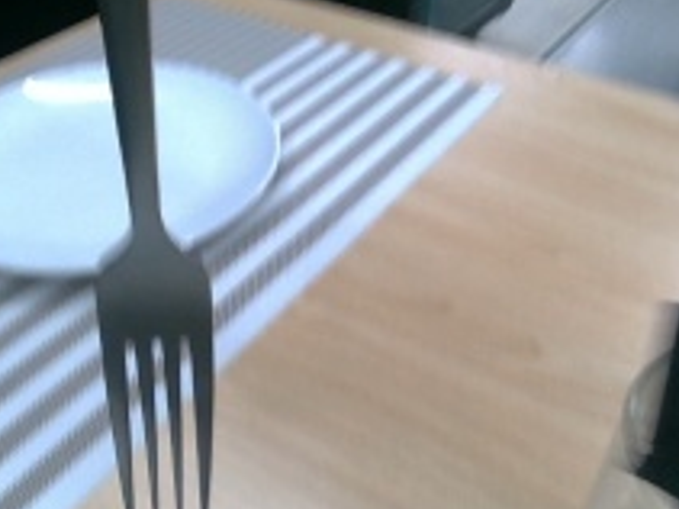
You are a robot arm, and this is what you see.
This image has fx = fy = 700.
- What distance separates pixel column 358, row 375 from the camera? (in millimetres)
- 288mm
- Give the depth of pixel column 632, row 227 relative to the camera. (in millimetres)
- 368mm
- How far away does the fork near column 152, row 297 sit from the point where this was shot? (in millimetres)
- 138mm
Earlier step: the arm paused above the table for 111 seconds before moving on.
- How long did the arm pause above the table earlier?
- The arm paused for 111 seconds.
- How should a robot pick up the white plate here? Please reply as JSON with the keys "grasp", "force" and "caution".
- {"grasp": "by the rim", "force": "gentle but firm", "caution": "keep it level and avoid knocking it, as it may be breakable"}
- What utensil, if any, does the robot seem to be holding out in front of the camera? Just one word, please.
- Fork
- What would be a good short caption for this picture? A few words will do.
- Fork above a striped placemat
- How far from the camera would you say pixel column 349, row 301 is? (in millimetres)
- 320mm
